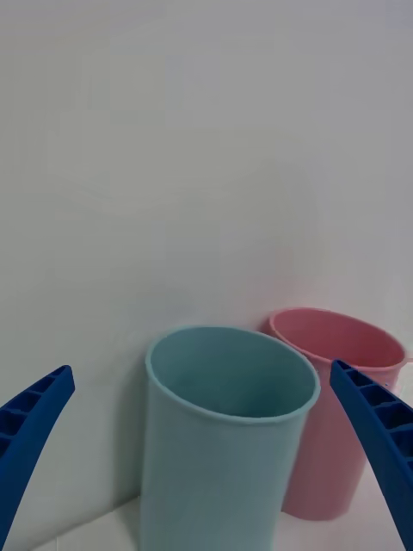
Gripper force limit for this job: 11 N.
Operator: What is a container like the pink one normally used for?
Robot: Holding things.
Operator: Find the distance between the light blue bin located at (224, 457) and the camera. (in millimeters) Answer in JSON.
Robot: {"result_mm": 265}
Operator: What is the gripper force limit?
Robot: The gripper force limit is 11 N.
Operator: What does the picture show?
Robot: Two open, round containers, one light blue and one pink, stand on a white surface by a pale wall, with dark blue gripper fingers at the sides.
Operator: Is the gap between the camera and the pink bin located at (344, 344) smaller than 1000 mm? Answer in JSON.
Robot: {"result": true}
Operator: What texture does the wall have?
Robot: It looks smooth and plain.
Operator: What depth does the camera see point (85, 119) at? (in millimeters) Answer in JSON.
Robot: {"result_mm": 268}
